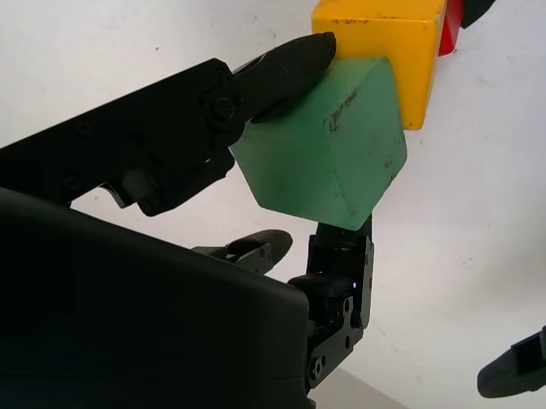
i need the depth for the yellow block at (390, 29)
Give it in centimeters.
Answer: 13.5
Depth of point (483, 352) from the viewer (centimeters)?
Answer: 49.1
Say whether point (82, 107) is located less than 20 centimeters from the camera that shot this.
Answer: no
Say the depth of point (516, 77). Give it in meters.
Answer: 0.227
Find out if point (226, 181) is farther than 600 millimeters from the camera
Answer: no
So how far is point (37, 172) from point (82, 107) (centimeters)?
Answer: 39.4
